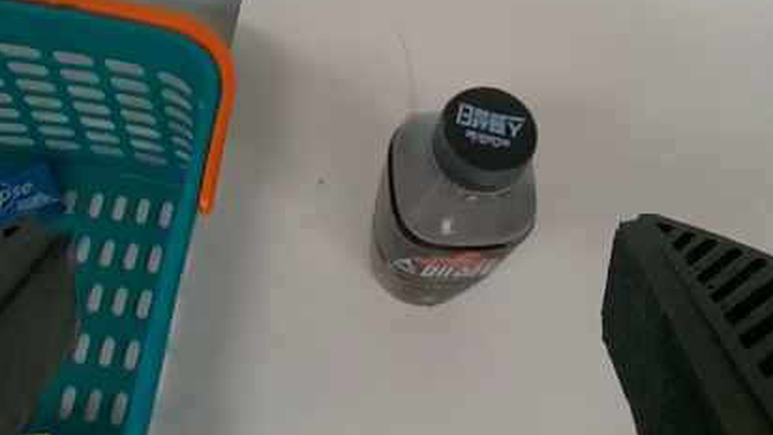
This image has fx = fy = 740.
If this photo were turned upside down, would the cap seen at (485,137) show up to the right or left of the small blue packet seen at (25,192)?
left
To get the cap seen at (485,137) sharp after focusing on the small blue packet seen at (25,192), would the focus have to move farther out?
no
